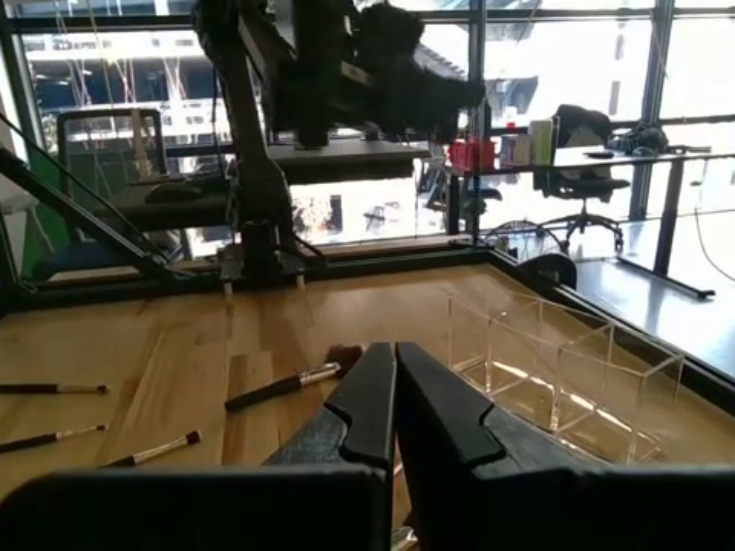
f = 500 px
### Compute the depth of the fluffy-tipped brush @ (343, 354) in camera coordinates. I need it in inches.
~20.3 in

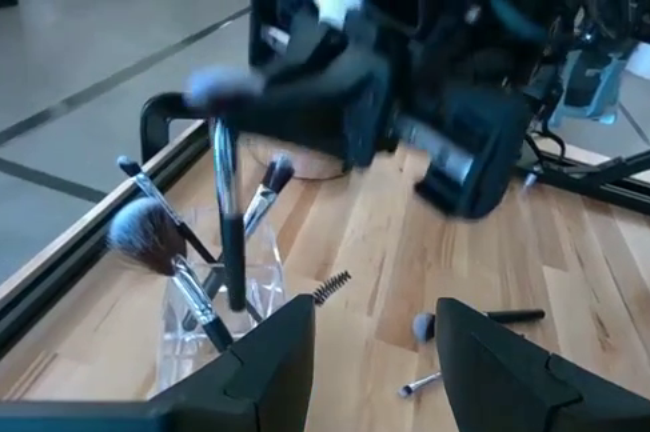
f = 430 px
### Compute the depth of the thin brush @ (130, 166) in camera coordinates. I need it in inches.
~10.2 in

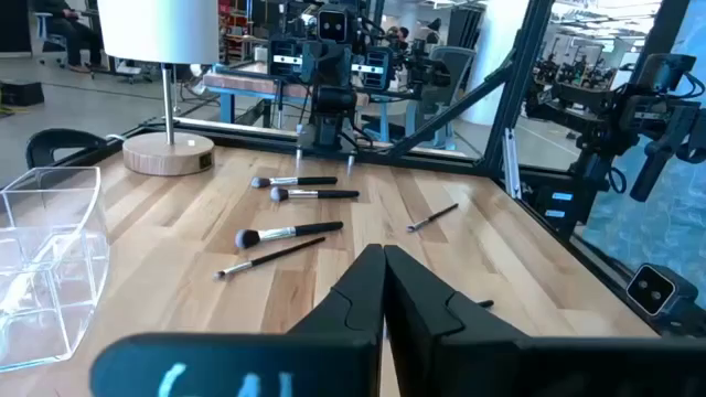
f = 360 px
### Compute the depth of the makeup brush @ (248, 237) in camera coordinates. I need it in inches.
~16.5 in

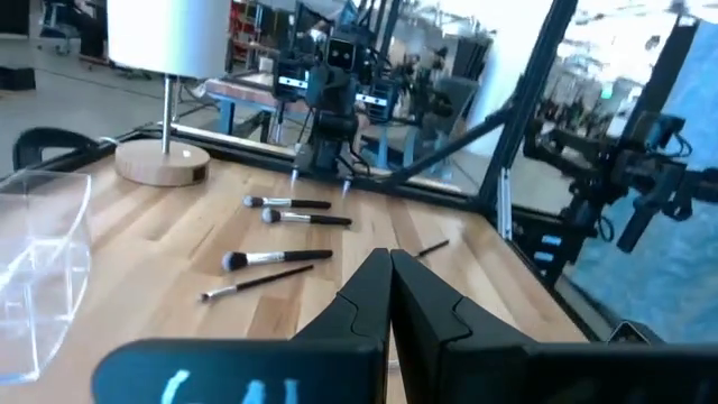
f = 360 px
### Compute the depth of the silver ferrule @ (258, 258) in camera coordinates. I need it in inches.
~17.4 in

